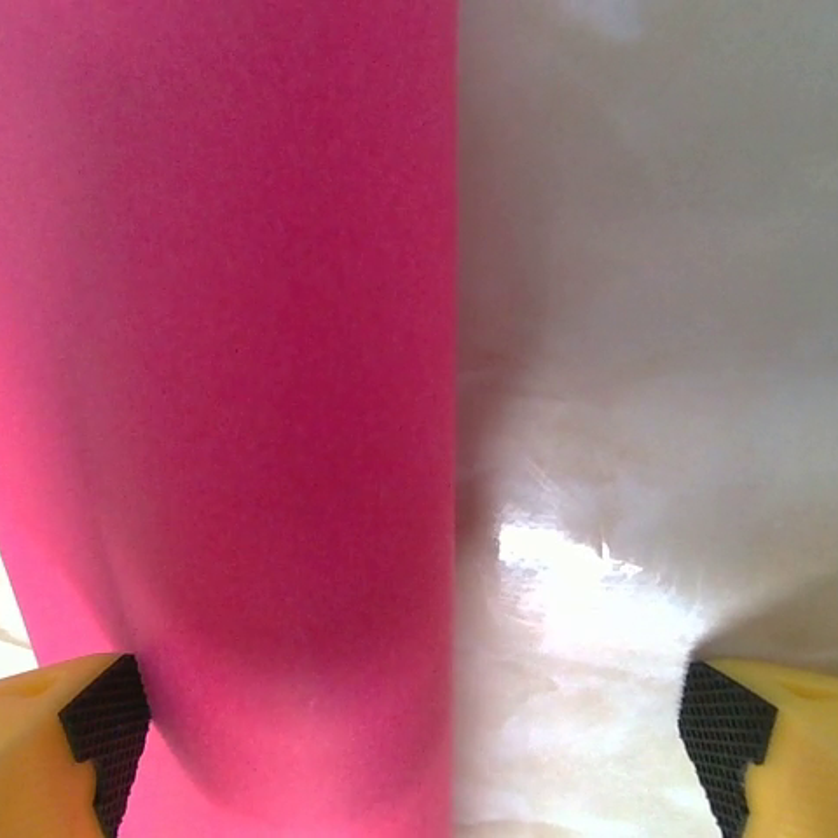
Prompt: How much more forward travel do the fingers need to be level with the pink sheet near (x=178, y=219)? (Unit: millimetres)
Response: 5 millimetres

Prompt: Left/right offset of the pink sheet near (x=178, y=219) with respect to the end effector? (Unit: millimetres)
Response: Left: 26 millimetres

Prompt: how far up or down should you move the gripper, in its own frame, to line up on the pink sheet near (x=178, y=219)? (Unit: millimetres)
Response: Up: 61 millimetres

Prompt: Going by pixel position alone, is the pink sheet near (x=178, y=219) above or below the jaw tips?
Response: Above

